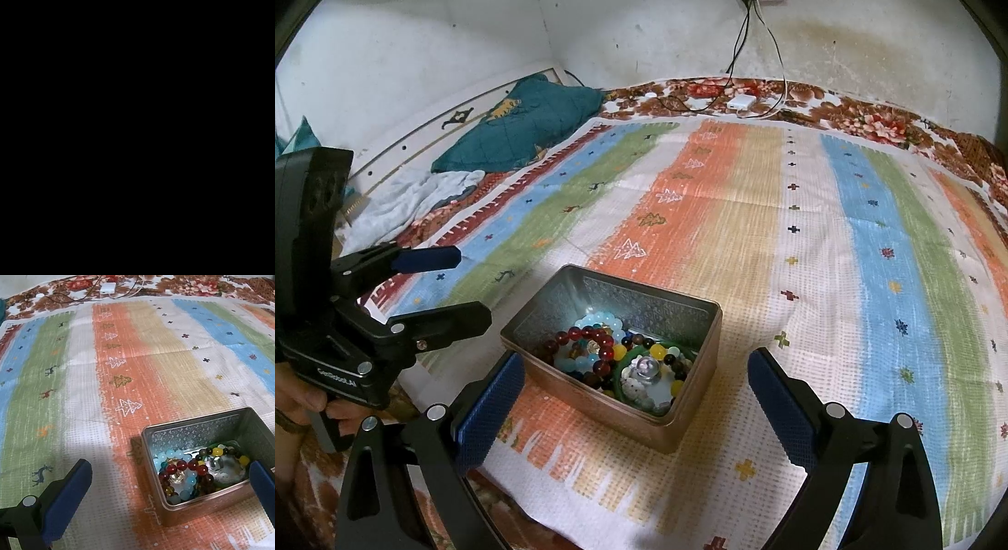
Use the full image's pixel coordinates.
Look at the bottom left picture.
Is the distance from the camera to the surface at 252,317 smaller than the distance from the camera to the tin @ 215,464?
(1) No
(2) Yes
(1) No
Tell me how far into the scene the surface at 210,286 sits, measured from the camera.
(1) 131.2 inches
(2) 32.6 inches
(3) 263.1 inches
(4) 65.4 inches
(2) 32.6 inches
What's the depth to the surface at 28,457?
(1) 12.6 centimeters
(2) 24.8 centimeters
(2) 24.8 centimeters
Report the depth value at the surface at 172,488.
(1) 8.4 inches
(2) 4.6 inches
(1) 8.4 inches
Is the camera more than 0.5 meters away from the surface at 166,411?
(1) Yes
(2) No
(2) No
